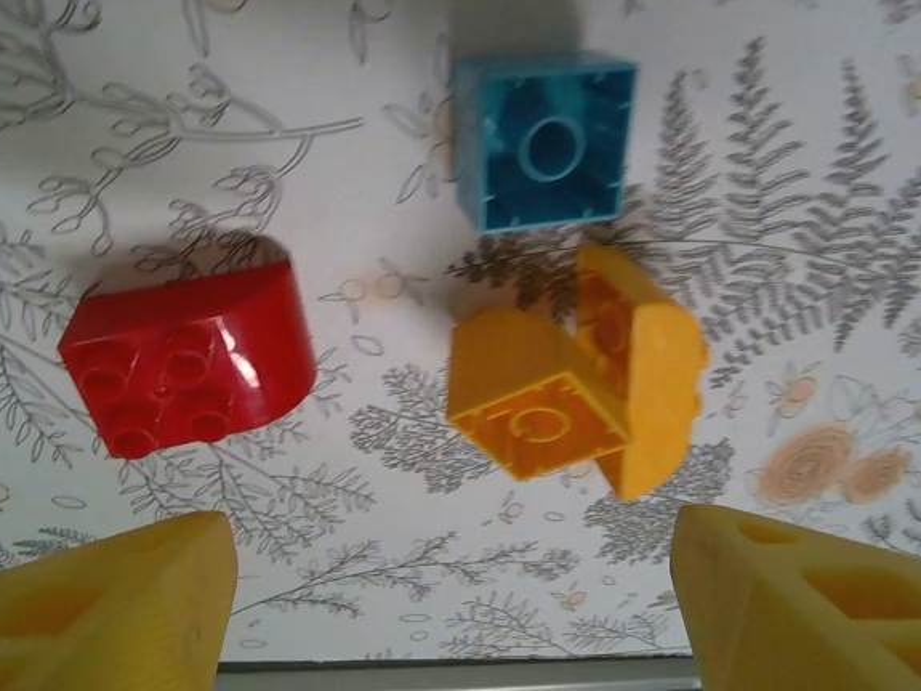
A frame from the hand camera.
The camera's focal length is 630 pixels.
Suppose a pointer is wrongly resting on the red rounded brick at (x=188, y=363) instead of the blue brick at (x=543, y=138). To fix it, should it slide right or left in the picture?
right
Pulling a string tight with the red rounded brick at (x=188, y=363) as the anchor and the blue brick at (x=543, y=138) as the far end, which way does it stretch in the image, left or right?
right
